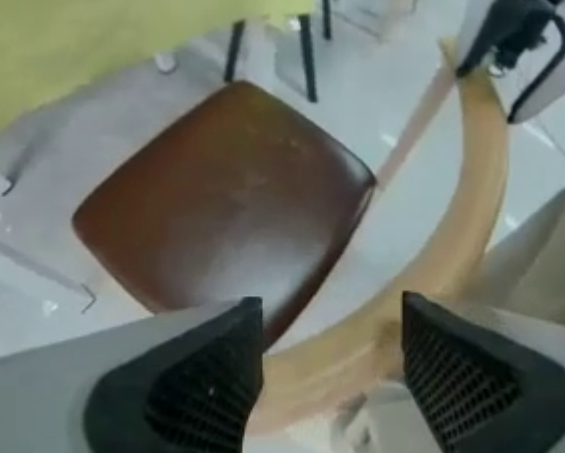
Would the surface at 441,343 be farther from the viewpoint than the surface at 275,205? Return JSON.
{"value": false}
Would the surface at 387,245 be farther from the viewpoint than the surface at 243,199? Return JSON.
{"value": true}
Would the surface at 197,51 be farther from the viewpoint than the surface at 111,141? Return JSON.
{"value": true}
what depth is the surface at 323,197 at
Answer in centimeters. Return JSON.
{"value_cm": 45.4}
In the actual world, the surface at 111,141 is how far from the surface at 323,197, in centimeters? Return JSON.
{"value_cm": 84.3}
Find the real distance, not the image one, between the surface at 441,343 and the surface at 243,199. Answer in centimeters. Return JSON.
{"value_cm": 38.4}
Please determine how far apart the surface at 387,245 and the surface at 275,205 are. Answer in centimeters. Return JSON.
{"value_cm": 59.7}
